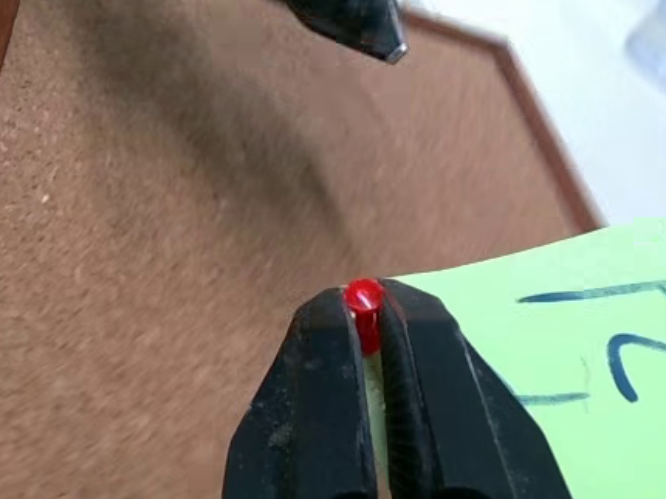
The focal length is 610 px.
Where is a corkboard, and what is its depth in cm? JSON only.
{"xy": [127, 320], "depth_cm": 17.1}
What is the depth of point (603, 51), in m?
0.499
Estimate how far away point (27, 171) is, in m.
0.187
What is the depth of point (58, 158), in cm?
19.5
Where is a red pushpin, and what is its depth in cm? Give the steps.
Position in the image: (361, 296)
Edges: (363, 279), (363, 355)
Span in pixels = 355 - 279 = 76 px
Physical span ≈ 1.2 cm
Distance from the camera = focal length × physical span / span in pixels = 610 × 1.2 / 76 = 9.6 cm
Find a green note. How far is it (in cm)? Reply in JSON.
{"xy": [590, 372], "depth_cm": 12.1}
